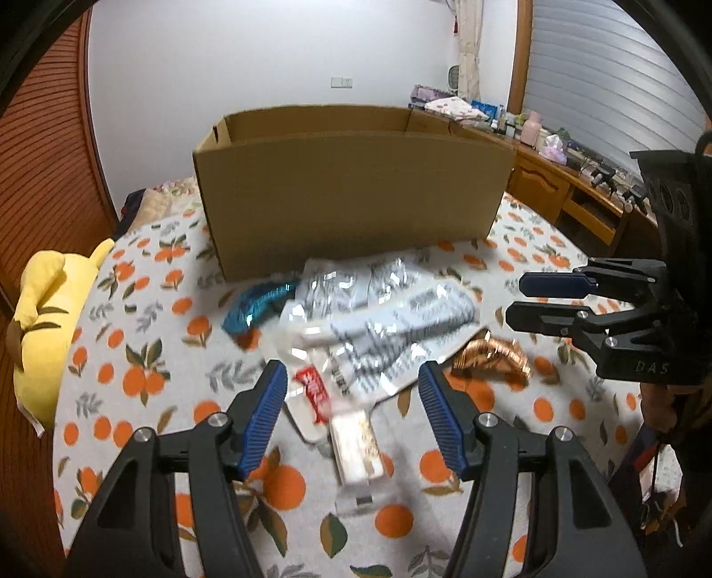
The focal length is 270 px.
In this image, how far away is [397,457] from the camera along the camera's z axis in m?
0.136

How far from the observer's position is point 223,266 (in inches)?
8.43

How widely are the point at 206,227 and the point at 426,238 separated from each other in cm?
26.2

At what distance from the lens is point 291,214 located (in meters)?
0.203

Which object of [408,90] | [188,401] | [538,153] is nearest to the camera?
[188,401]

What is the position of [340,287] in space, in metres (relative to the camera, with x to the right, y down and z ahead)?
(-0.011, -0.006, 0.208)

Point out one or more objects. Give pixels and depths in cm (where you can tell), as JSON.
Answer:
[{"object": "teal wrapper", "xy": [256, 302], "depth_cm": 19.3}, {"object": "yellow plush toy", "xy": [45, 320]}, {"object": "clear-wrapped pale bar", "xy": [358, 440]}, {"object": "white pouch", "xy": [392, 329], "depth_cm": 17.7}]

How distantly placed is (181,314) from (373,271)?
0.170 metres

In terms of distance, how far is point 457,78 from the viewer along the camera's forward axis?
5.440 feet

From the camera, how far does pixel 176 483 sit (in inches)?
4.18

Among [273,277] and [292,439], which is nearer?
[292,439]

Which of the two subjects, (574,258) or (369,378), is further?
(574,258)

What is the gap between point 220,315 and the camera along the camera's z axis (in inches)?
7.96

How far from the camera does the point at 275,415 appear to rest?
9.6 cm

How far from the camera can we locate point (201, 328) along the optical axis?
7.53 inches

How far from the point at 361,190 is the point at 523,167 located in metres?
1.450

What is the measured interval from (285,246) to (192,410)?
148mm

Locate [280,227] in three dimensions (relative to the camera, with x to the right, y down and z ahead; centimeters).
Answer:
(-5.9, -5.4, 20.8)
